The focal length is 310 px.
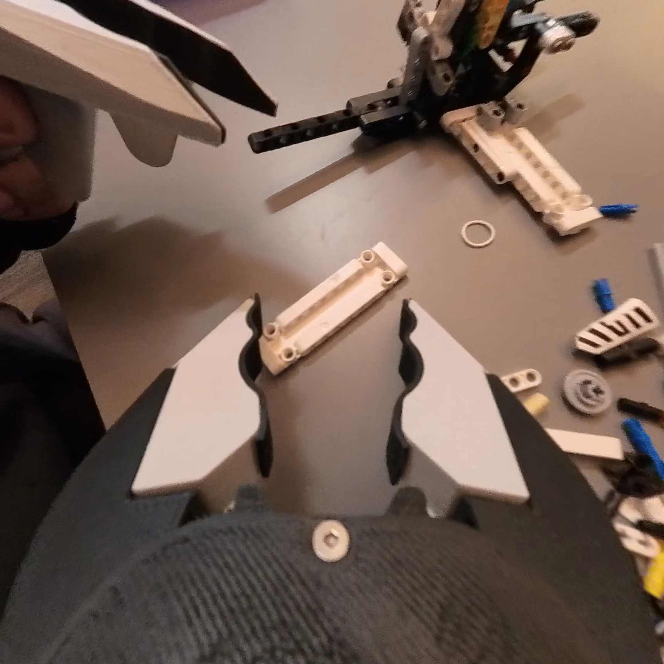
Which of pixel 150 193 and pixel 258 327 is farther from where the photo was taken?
pixel 150 193

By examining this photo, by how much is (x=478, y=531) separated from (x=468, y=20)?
21.2 cm

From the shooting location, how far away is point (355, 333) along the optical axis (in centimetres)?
16.1

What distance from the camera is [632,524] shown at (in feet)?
0.40

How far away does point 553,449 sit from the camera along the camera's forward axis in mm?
69

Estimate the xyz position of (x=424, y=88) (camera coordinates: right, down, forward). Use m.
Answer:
(0.053, -0.142, 0.176)

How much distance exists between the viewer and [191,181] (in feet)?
0.67

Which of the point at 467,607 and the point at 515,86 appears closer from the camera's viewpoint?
the point at 467,607

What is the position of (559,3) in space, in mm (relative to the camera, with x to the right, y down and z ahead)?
(162, -235, 215)

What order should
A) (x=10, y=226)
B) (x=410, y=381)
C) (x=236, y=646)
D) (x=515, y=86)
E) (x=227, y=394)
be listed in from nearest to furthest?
(x=236, y=646), (x=227, y=394), (x=410, y=381), (x=10, y=226), (x=515, y=86)

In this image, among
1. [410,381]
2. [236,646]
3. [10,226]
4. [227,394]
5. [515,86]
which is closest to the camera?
[236,646]

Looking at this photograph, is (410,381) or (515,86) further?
(515,86)

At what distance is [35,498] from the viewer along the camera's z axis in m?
0.14

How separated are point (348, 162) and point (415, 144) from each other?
0.04 m

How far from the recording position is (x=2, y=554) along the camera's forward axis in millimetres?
126

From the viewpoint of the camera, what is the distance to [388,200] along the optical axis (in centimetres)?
18.3

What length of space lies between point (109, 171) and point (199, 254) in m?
0.10

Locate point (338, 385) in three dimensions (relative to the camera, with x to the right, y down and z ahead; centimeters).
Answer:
(0.3, 2.6, 15.4)

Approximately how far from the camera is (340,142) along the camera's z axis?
20.0cm

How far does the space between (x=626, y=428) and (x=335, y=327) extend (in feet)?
0.44

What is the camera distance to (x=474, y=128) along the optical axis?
177 mm

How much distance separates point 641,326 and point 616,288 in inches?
0.90

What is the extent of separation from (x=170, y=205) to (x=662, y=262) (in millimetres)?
274
